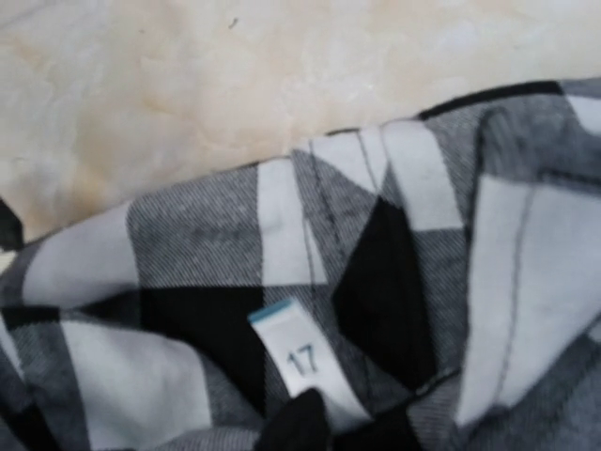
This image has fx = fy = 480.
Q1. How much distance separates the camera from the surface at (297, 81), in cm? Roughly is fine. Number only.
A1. 18

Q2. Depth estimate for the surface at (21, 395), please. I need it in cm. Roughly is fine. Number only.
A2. 12

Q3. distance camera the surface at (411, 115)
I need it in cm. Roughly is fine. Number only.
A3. 16

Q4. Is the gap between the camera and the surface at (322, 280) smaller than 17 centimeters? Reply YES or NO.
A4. YES

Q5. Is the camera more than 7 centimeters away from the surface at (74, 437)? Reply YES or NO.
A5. YES

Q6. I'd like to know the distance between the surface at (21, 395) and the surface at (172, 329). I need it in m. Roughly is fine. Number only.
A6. 0.05

